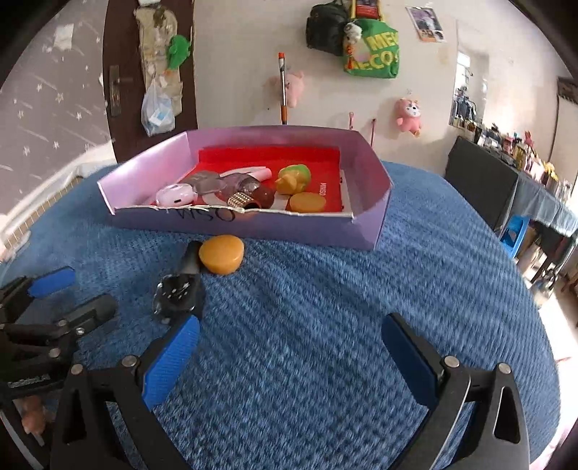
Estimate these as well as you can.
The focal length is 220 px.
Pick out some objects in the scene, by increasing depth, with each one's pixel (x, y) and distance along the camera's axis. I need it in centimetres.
black plastic object: [178, 293]; 13.4 cm
orange round object: [222, 255]; 16.5 cm
orange round object: [302, 202]; 22.0 cm
purple cardboard box: [367, 187]; 23.3 cm
pink plastic object: [181, 194]; 23.5 cm
yellow green toy: [292, 179]; 24.3 cm
pink plastic object: [262, 174]; 29.4 cm
clear plastic bag: [158, 117]; 78.0 cm
pink plush toy: [408, 111]; 97.2 cm
pink plush toy: [294, 83]; 100.1 cm

